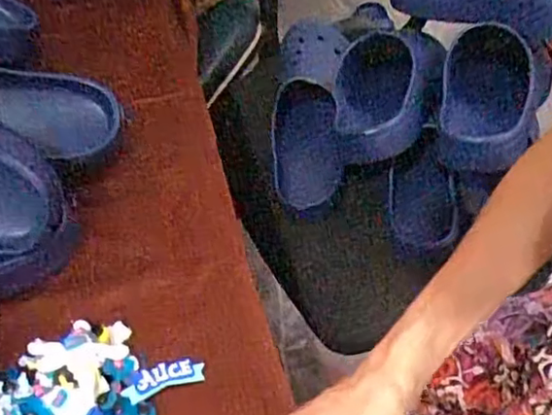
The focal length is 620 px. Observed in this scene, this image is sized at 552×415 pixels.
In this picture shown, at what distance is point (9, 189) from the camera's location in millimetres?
507

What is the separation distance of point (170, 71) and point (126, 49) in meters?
0.075

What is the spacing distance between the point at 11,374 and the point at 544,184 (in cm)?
43.1

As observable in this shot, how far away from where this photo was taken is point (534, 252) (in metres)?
0.407

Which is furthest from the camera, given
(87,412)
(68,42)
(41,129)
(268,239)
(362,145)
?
(68,42)

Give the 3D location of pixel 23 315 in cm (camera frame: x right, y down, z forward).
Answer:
(-21.2, 9.1, 52.2)

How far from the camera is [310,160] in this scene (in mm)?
759

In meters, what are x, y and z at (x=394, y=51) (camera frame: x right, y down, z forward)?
(0.151, -0.199, 0.796)

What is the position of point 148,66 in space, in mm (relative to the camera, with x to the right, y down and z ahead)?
(-209, -230, 1034)

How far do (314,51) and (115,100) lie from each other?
0.359m

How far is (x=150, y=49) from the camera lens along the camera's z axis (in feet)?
3.320

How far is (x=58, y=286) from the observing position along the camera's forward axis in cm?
53.4

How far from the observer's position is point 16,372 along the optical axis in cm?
50.1

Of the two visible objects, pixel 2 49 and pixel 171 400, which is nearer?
pixel 171 400

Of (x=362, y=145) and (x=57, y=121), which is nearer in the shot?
(x=57, y=121)

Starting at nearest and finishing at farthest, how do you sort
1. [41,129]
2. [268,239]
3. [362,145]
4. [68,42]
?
[41,129], [362,145], [268,239], [68,42]

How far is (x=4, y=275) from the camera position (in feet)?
1.695

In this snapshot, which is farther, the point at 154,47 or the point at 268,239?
the point at 154,47

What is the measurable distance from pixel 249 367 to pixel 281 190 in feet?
1.052

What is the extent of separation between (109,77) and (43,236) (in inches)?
22.01

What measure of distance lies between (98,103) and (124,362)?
0.259 metres

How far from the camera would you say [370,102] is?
0.767 m

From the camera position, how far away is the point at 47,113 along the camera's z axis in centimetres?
58.6
